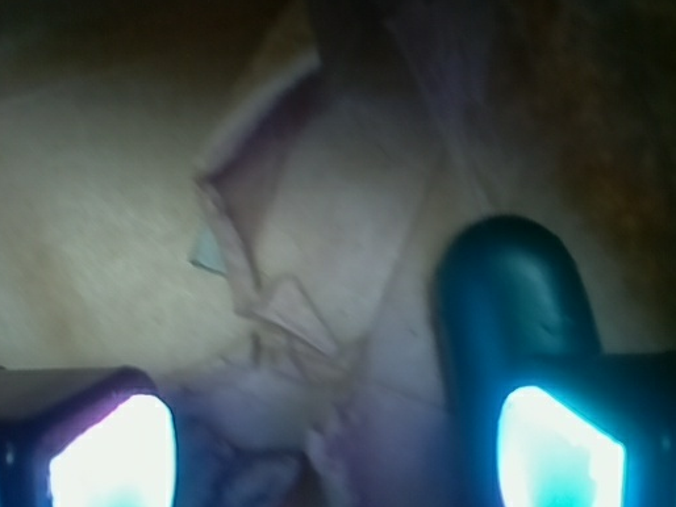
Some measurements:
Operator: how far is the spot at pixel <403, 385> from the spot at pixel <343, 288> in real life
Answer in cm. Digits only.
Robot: 2.2
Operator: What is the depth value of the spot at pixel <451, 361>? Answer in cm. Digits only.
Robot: 8.6
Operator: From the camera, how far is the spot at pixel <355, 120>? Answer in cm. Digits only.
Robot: 8.9
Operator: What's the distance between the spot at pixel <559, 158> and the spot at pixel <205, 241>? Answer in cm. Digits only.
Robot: 7.5
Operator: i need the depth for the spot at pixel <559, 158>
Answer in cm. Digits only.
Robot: 9.0
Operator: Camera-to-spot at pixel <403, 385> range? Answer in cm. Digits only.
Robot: 8.5
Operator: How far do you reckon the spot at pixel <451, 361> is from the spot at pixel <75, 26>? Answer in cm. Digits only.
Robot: 10.1
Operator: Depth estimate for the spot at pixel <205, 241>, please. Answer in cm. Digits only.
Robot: 8.4
